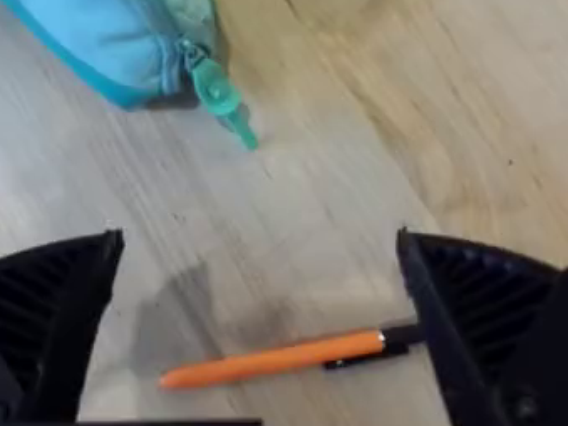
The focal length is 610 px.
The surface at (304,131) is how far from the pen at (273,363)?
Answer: 12.1 cm
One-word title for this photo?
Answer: Pen
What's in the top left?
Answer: It's a light blue zippered pouch with a teal zipper pull.
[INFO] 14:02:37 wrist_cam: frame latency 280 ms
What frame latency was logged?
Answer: The logged frame latency was 280 ms.
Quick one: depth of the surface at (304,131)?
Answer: 32.9 cm
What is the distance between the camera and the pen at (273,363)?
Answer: 31.0 cm
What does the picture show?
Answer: An orange and black pen lies on a wooden surface between two black gripper fingers, with a blue zippered pouch at the top left.
